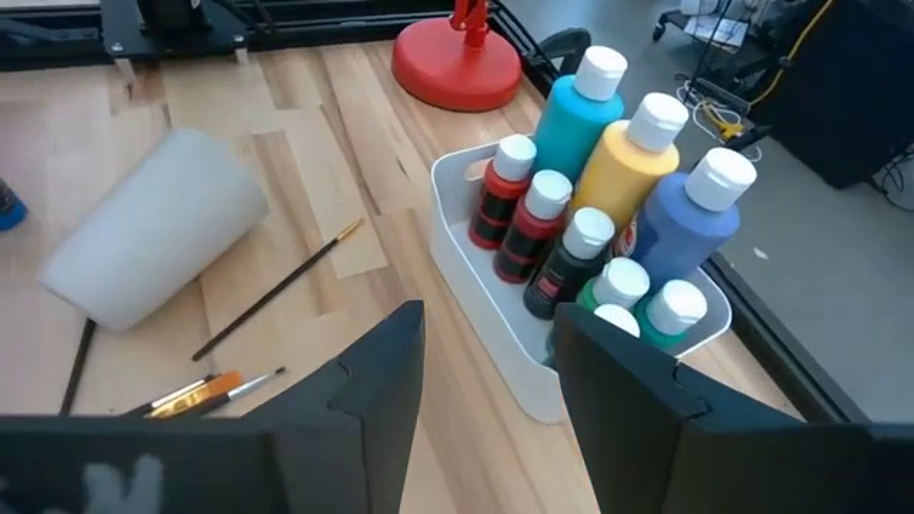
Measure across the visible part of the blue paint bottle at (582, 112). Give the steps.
Physical size ≈ 8.1 cm
Edge pixels: (560, 171), (608, 49)
Apparent size = sqrt((608 - 560)^2 + (171 - 49)^2) = 131 px
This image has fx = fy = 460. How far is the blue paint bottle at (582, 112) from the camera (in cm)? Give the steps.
Depth = focal length * physical size / apparent size = 460 * 8.1 / 131 = 28.4 cm
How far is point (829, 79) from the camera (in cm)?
182.5
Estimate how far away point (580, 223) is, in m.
0.29
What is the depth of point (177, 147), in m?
0.29
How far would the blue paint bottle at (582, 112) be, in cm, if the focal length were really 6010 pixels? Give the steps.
Depth = focal length * physical size / apparent size = 6010 * 8.1 / 131 = 371.6 cm
